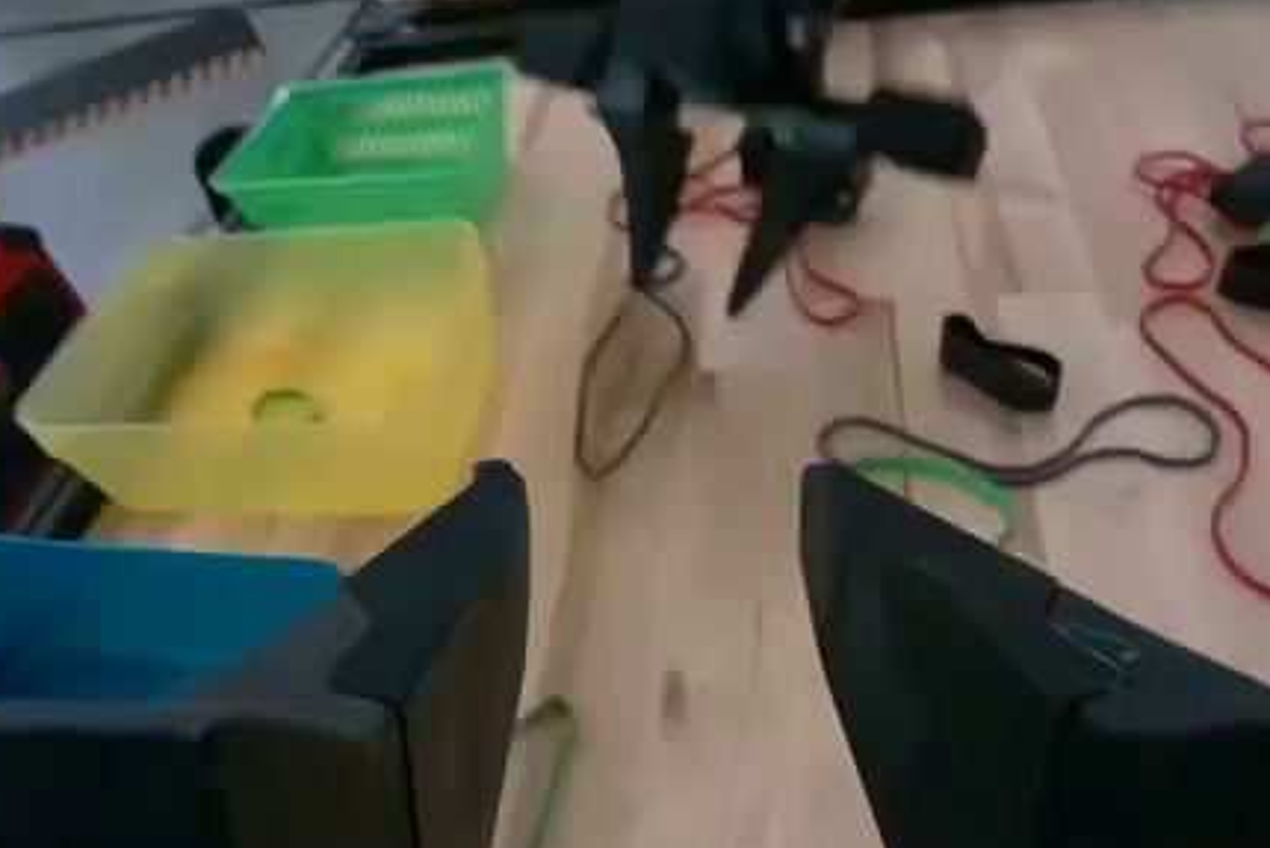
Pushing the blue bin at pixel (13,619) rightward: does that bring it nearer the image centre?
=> yes
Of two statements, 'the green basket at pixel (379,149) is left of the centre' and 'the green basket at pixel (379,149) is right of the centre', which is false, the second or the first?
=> the second
